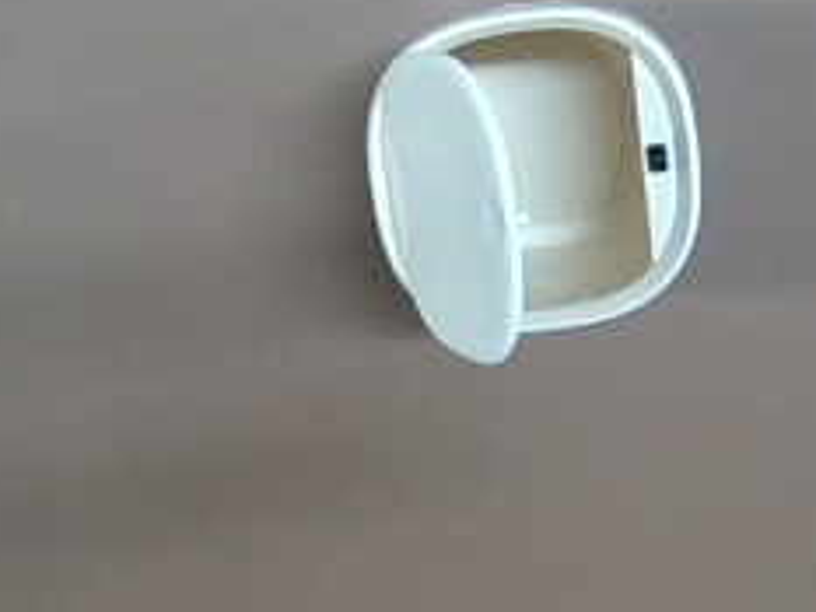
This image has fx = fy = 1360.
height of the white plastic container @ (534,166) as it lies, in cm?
Roughly 17.0 centimetres.
